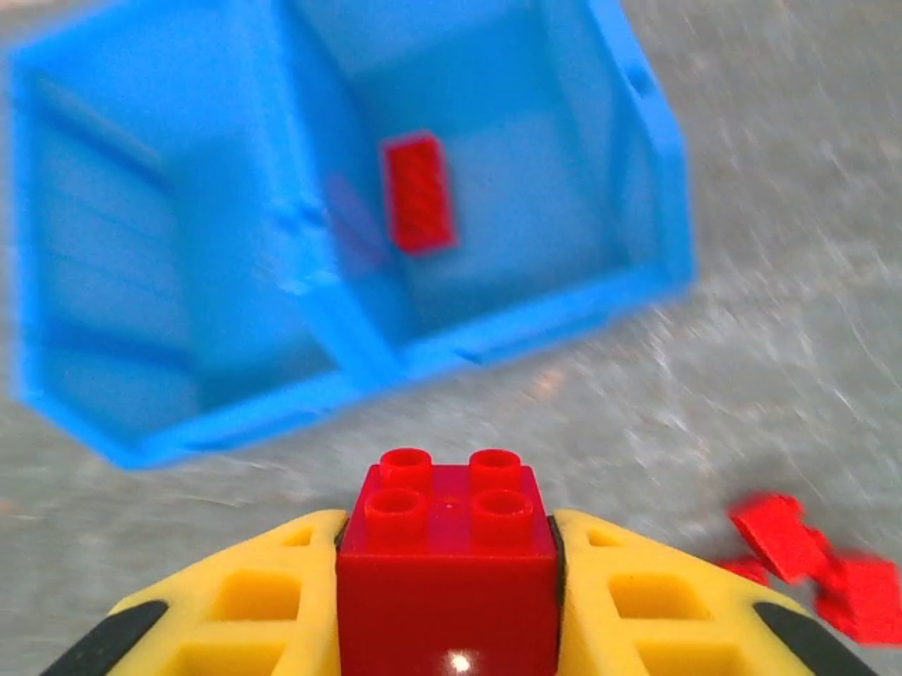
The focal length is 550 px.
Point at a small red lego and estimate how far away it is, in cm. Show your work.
Position in the image: (791, 548)
Edge pixels: (757, 554), (801, 521)
Size in the image = sqrt((801 - 757)^2 + (554 - 521)^2) = 55 px
Physical size: about 2.3 cm
Depth = focal length * physical size / size in the image = 550 * 2.3 / 55 = 23.0 cm
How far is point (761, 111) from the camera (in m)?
0.307
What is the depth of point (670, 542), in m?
0.271
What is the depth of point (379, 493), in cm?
8.4
